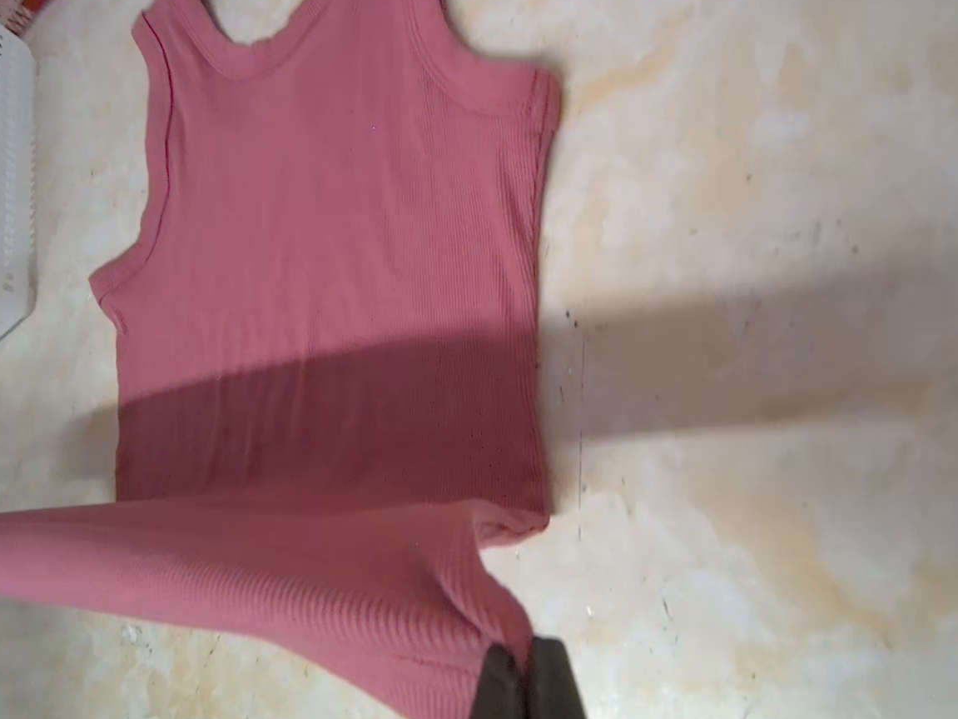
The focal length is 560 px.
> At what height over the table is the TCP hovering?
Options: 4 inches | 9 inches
4 inches
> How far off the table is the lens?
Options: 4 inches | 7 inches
7 inches
